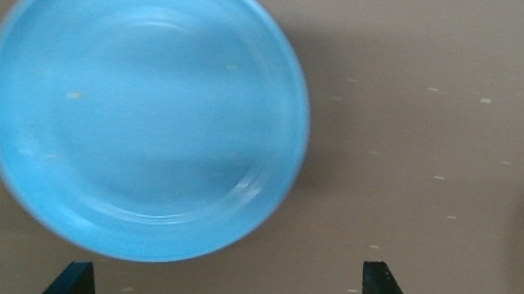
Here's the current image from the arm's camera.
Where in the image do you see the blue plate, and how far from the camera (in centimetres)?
(143, 107), 30 centimetres
